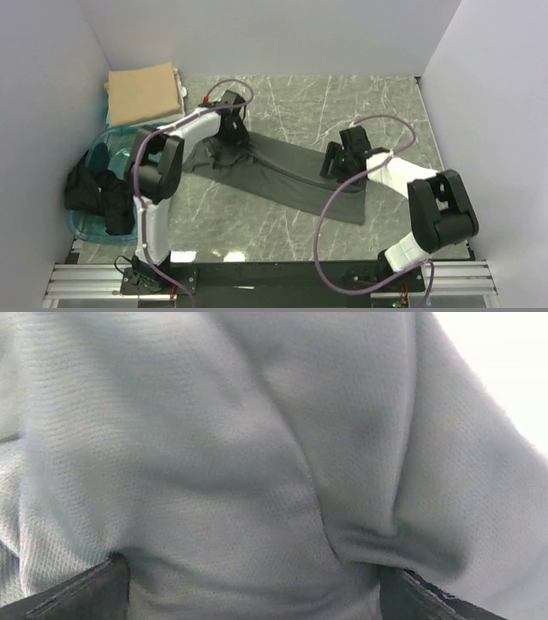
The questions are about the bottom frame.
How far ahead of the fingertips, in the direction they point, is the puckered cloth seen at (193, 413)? 1.8cm
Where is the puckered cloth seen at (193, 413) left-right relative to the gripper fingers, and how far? 1.5cm left
